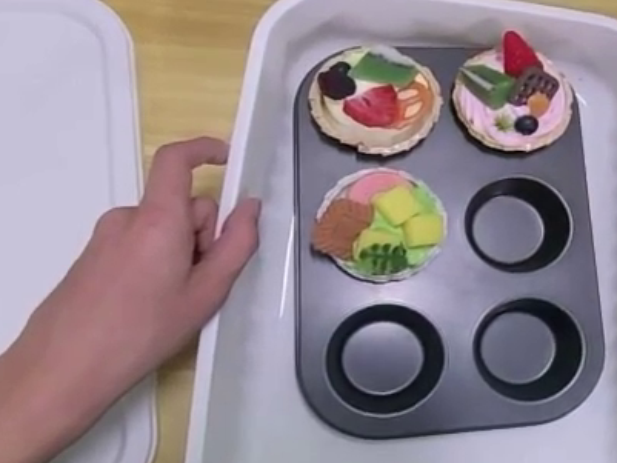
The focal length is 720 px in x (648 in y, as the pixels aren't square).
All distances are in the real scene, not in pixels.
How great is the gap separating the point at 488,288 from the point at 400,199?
8.5 centimetres

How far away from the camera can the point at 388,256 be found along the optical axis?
38.4 cm

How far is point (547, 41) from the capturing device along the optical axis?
0.437m

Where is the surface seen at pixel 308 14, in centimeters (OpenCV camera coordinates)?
(0.1, -14.4, 43.5)

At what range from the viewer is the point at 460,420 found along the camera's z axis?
1.339 feet

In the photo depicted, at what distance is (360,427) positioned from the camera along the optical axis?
0.414m

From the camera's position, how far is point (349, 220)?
399 millimetres

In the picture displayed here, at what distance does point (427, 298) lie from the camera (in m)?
0.425

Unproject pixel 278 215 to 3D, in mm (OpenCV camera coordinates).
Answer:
(-16, -11, 453)

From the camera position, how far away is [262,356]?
0.436m

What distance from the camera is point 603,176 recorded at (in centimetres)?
45.3

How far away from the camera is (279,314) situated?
1.452 ft

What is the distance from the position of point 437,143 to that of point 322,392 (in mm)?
170

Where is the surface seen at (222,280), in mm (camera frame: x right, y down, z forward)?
(-38, 25, 371)
